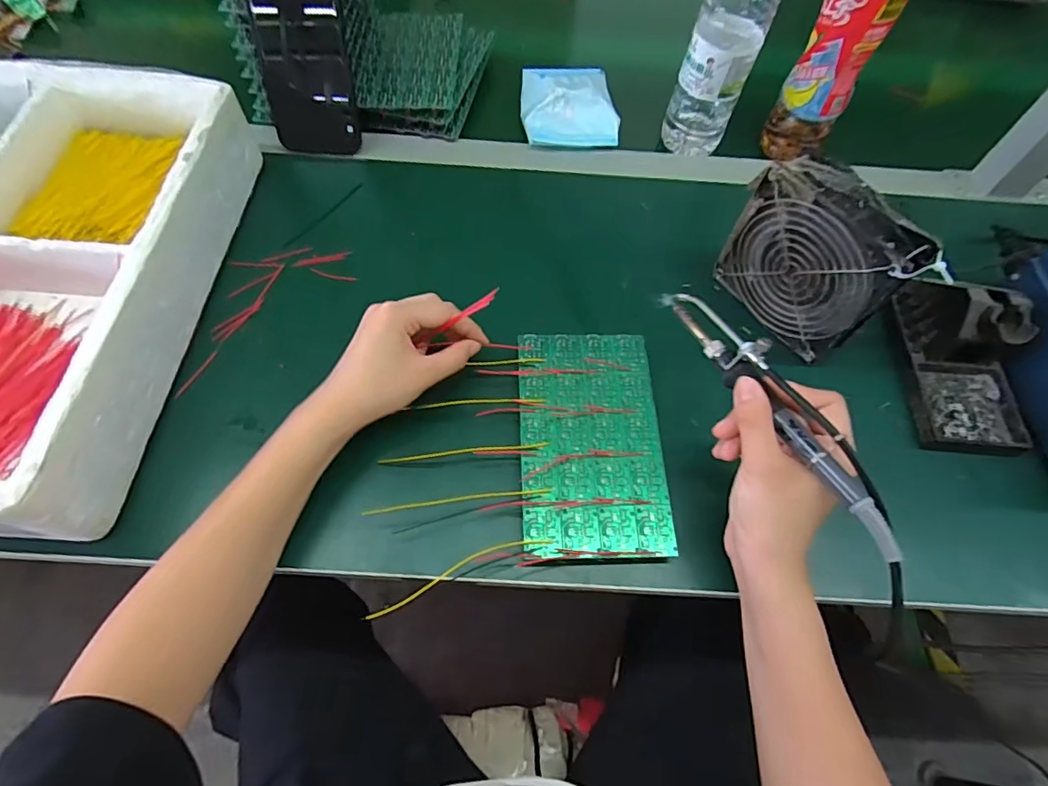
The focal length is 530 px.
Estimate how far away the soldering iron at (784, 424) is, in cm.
31.8
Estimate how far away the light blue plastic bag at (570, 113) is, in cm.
56.2
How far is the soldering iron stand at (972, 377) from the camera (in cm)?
40.5
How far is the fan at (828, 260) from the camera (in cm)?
40.5
